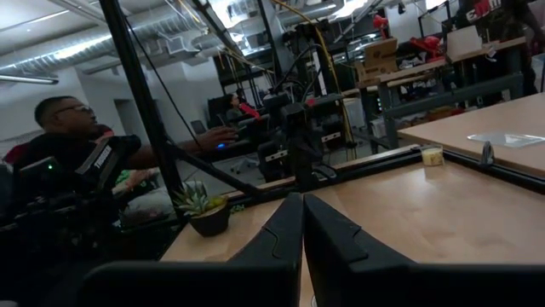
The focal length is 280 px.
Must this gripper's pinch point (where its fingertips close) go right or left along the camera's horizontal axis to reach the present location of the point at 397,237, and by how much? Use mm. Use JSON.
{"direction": "right", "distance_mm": 183}

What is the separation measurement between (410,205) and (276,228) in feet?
1.689

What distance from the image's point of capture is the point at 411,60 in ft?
7.349

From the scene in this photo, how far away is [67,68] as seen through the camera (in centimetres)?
412.7

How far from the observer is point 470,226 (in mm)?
407

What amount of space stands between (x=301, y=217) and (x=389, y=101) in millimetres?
2452

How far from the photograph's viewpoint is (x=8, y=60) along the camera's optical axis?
12.108 feet

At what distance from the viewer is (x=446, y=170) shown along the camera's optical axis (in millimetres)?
619

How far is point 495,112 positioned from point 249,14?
4.153 metres

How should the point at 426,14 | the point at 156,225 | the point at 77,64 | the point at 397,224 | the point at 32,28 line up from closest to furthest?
the point at 397,224, the point at 156,225, the point at 426,14, the point at 32,28, the point at 77,64

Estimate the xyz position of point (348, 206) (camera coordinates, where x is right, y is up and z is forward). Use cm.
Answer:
(15.7, -10.9, 58.2)

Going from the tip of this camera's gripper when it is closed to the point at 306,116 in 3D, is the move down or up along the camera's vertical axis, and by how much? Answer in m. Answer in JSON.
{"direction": "up", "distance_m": 0.104}

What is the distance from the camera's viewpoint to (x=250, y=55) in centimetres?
452.5

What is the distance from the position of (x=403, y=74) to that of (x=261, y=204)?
183.4 cm

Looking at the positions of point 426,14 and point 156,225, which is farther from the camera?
point 426,14

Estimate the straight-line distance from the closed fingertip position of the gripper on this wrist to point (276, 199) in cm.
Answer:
63.8

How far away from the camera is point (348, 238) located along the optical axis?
0.068 meters

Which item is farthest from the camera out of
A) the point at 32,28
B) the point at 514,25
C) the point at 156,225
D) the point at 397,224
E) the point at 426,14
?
the point at 32,28

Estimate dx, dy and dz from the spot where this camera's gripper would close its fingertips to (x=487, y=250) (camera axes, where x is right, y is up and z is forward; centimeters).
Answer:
(26.4, -10.4, 24.2)

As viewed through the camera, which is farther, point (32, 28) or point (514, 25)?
point (32, 28)

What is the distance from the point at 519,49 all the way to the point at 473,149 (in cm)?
205.8

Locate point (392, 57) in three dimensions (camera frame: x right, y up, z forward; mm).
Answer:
(925, 761, 2151)

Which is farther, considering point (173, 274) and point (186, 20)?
point (186, 20)

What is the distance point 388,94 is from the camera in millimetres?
2286

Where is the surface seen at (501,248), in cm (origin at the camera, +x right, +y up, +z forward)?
(29.0, -11.9, 34.8)

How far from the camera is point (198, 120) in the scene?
4.501 meters

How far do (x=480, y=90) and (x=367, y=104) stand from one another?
0.949 meters
